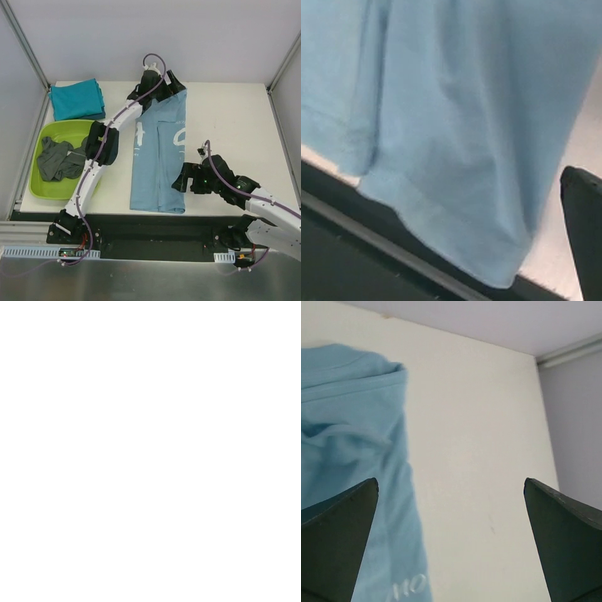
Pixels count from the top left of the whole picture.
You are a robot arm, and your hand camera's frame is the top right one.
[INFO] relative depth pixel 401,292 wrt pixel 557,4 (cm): 9
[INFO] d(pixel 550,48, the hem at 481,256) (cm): 11
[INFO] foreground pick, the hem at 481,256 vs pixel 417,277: hem at 481,256
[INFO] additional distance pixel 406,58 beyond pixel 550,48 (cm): 3
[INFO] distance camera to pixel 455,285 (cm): 28
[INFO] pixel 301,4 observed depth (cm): 27
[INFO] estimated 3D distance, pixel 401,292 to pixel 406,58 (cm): 14
